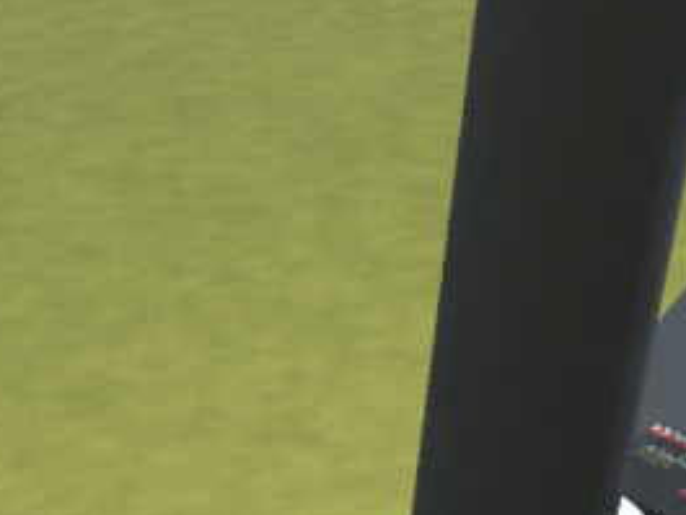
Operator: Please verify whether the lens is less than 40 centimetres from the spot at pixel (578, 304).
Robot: no
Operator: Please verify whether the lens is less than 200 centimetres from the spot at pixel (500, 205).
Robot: yes
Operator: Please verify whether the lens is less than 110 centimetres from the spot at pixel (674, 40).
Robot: yes
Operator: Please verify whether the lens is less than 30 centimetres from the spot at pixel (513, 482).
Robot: no
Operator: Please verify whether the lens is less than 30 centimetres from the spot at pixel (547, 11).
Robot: no
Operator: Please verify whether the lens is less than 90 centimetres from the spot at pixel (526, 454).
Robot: yes
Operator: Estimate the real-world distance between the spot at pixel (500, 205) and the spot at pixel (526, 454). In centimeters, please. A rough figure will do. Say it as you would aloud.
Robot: nine centimetres
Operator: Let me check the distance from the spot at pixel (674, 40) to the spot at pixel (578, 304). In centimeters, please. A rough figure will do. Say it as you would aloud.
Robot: nine centimetres
